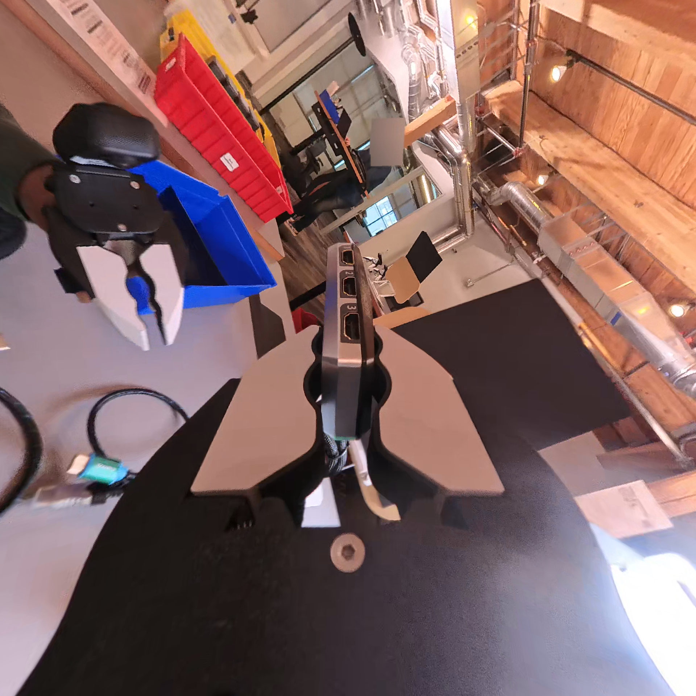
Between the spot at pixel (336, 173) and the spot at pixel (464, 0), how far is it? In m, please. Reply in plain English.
I'd say 1.90 m.
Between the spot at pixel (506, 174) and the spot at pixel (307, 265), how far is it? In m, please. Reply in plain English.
I'd say 3.48 m.
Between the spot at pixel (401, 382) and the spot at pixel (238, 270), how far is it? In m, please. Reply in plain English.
I'd say 0.63 m.
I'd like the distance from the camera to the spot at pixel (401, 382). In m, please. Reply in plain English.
Roughly 0.09 m from the viewpoint.
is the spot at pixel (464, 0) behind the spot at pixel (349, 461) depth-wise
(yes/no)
yes
